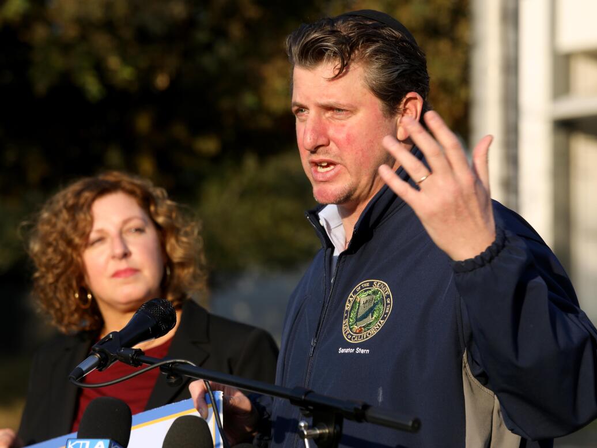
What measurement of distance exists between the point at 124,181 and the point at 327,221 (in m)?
2.85

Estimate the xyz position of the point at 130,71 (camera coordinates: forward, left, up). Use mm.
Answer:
(15205, 1482, 1342)

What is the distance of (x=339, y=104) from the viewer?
16.3 feet

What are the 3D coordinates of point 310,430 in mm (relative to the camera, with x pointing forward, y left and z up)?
(3940, -27, -471)

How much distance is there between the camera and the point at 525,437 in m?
4.13

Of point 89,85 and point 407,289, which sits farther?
point 89,85

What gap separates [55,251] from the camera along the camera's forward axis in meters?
8.12

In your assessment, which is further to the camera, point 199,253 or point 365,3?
point 365,3

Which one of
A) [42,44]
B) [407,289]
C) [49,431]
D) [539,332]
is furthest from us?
[42,44]

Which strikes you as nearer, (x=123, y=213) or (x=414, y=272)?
(x=414, y=272)

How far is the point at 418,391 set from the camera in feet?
14.4

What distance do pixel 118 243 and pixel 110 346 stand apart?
123 inches

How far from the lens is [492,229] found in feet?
12.1

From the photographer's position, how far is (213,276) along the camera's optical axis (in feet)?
109

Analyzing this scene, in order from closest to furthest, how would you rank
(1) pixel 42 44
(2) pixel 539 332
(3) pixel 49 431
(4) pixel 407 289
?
(2) pixel 539 332, (4) pixel 407 289, (3) pixel 49 431, (1) pixel 42 44

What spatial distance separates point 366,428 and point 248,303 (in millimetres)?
34744

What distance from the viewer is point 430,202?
11.8ft

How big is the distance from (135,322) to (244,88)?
12042 mm

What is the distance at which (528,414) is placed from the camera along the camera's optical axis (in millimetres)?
3824

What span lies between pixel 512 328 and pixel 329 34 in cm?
168

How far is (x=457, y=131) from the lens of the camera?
62.9 ft

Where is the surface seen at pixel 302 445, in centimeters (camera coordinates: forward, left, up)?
(485, -1, -62)

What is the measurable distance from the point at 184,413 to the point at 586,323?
1.81 meters
